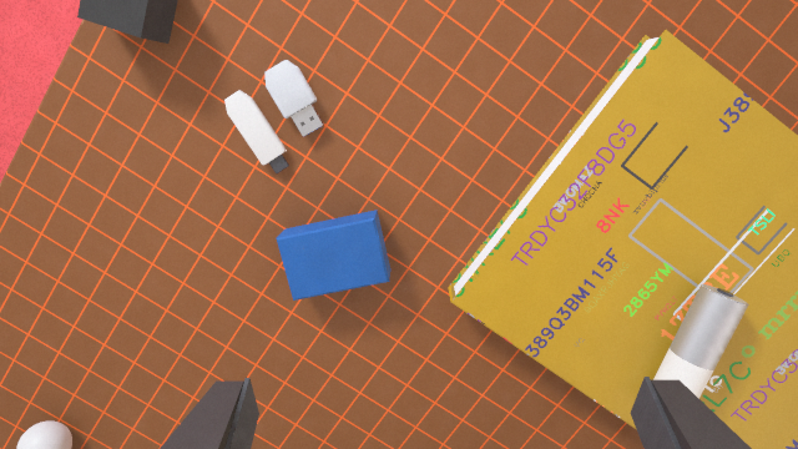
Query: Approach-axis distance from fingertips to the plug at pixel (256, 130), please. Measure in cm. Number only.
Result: 16.0
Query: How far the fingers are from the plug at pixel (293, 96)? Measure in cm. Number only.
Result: 17.7
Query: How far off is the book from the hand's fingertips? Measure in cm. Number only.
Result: 16.9
